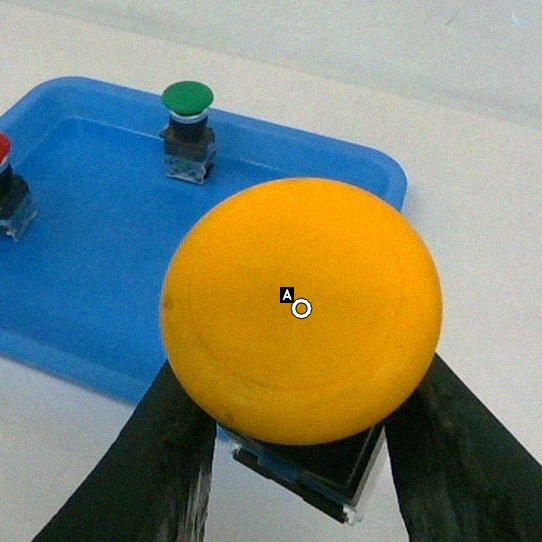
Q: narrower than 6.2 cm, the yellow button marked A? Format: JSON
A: {"result": true}
